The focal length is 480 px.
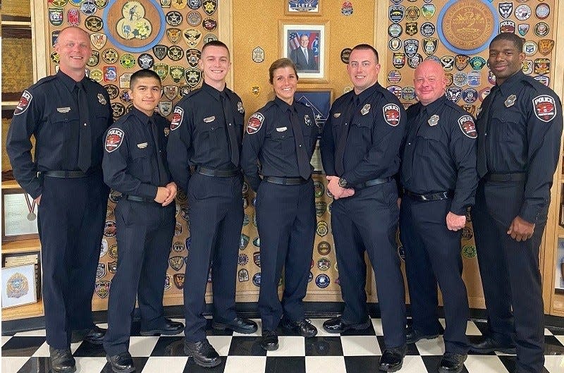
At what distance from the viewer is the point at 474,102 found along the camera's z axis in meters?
3.68

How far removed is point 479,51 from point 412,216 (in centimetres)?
149

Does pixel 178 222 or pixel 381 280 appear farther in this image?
pixel 178 222

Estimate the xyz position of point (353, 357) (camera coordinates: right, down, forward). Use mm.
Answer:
(473, 1127, 3139)

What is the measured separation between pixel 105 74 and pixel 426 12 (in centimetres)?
251

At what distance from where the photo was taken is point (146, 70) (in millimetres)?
3229

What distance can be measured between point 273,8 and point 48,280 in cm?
250

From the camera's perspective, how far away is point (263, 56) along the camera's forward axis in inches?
145

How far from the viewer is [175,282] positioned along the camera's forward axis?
3.83 metres

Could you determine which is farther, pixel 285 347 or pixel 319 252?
pixel 319 252

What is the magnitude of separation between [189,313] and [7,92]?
2167 mm

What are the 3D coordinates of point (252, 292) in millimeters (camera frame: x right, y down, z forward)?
(-245, 869, 3879)

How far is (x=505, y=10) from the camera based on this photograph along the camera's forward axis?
360cm

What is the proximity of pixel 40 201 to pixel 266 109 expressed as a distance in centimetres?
157

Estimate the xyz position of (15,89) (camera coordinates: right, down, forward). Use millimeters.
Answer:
(-2020, -736, 3596)

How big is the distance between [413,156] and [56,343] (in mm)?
2549

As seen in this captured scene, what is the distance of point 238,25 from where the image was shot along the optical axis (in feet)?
12.0

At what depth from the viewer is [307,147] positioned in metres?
3.32

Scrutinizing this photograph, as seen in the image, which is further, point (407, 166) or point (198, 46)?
point (198, 46)

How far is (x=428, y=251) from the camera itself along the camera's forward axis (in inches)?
121

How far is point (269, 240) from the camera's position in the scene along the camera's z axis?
10.7 feet
